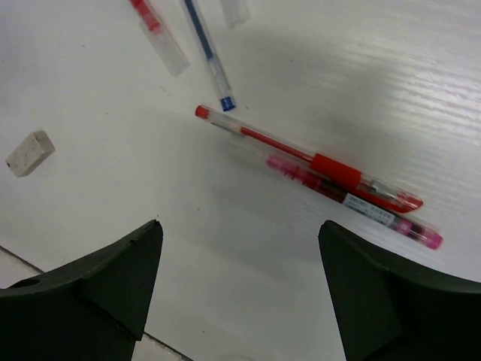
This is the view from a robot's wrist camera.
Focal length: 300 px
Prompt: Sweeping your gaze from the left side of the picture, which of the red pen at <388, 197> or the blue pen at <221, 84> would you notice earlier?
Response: The blue pen.

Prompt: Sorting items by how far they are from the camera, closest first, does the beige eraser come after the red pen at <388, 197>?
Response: Yes.

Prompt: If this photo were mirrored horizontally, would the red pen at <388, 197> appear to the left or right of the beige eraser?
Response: Left.

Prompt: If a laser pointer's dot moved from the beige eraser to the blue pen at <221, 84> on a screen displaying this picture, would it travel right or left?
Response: Right.

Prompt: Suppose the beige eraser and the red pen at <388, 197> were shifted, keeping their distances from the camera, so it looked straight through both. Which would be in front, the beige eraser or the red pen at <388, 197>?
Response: The red pen.

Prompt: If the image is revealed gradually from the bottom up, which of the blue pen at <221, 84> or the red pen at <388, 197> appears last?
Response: The blue pen.

